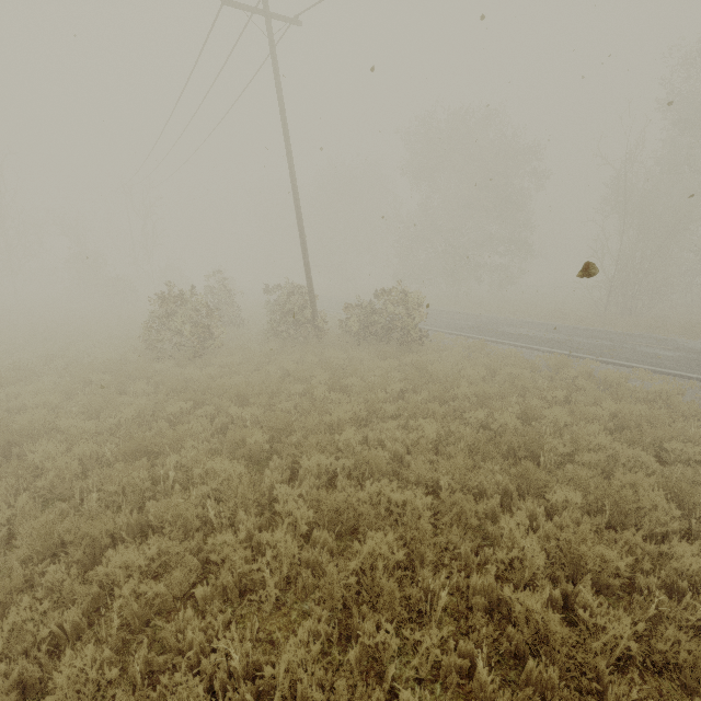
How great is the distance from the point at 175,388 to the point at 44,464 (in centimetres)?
369

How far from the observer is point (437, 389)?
9.20m

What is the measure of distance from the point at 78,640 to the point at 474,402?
324 inches

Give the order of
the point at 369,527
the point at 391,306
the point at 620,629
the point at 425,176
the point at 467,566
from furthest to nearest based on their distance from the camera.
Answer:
the point at 425,176 > the point at 391,306 > the point at 369,527 > the point at 467,566 > the point at 620,629

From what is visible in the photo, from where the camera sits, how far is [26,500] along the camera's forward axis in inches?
201

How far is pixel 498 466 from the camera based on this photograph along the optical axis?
6.14m

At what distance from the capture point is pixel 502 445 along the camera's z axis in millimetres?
6398

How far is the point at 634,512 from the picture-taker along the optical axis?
4.91 meters

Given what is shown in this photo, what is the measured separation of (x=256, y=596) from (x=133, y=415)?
5.76 m

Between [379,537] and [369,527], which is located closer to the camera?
[379,537]

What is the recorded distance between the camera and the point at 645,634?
350cm

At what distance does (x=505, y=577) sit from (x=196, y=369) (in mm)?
9880

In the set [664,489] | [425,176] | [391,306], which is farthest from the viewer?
[425,176]

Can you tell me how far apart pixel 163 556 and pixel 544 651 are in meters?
4.27

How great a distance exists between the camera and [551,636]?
3.22 meters

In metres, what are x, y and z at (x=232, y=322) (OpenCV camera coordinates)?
(-6.26, -1.49, 18.64)

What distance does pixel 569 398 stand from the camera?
30.5 ft

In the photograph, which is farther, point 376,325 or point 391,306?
point 376,325

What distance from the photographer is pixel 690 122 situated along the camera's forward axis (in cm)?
2119

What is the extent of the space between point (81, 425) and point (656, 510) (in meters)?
10.4

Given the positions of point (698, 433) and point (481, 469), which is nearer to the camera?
point (481, 469)

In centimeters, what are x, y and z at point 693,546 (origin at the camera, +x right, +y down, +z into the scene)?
(408, 232, 416)
